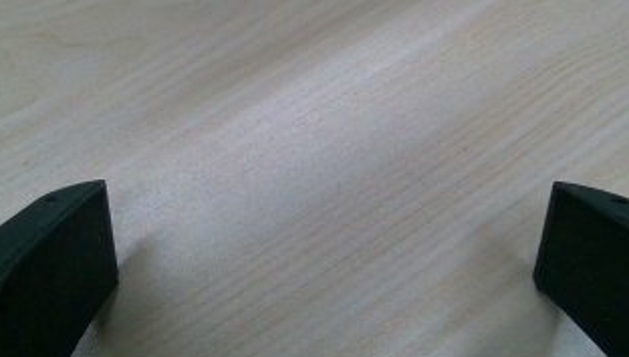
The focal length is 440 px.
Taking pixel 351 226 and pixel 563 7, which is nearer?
pixel 351 226

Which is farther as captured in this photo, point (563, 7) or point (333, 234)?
point (563, 7)

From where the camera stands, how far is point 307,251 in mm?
105

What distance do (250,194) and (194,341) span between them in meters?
0.037

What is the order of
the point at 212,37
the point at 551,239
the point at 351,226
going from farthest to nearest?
the point at 212,37 > the point at 351,226 > the point at 551,239

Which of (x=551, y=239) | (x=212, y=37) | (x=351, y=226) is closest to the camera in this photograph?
(x=551, y=239)

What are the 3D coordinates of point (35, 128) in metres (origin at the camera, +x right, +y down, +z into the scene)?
(-0.077, -0.014, 0.114)

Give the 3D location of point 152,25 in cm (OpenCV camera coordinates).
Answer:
(-5.0, -4.7, 13.1)

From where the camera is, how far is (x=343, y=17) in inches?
5.34

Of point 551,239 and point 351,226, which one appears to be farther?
point 351,226

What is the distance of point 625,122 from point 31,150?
0.530ft

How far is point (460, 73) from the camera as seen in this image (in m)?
0.129

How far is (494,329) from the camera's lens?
100 millimetres

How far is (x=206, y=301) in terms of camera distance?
0.099 m

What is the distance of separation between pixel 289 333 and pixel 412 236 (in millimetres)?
37

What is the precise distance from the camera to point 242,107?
12.0 cm

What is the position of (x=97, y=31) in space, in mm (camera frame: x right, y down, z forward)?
(-66, -45, 129)

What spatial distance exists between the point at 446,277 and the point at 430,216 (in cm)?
1.5

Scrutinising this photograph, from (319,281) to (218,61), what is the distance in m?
0.069

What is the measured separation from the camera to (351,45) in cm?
13.1

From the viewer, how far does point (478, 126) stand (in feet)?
0.400

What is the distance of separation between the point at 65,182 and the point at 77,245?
4.8cm

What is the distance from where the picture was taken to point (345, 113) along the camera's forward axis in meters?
0.121
